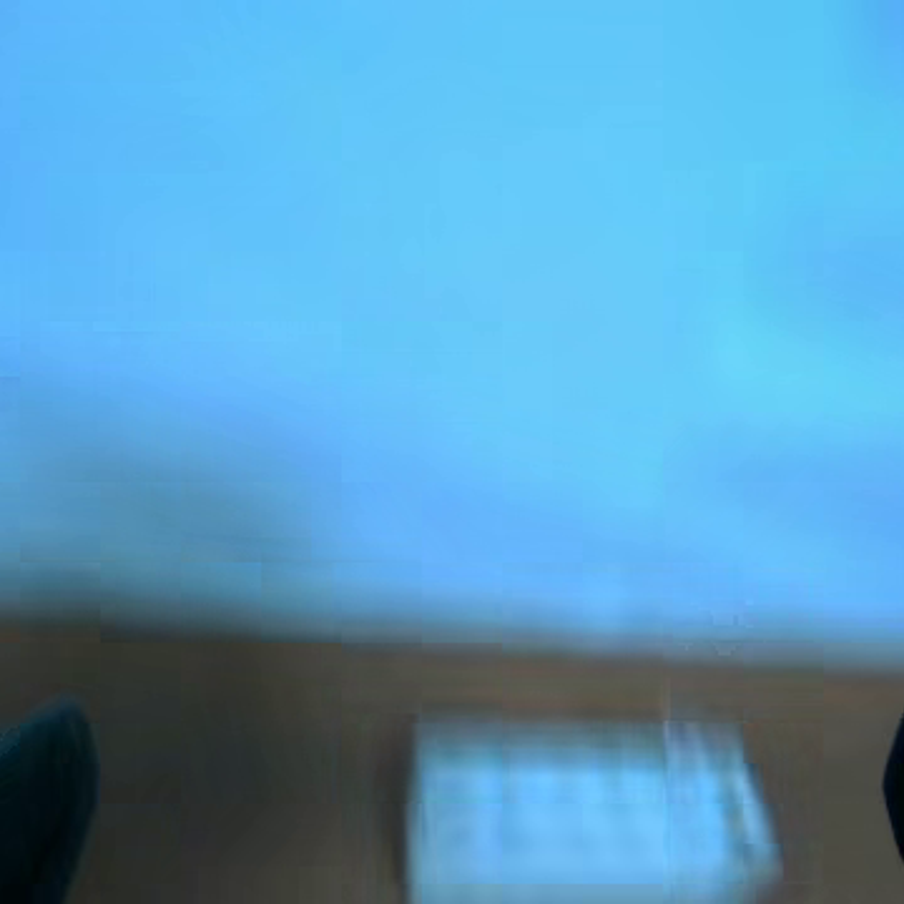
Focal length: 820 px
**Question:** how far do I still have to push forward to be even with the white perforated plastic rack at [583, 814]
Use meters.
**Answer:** 0.219 metres.

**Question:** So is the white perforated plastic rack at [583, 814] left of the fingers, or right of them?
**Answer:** Right.

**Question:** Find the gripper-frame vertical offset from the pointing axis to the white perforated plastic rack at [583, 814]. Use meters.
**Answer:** Down by 0.275 metres.

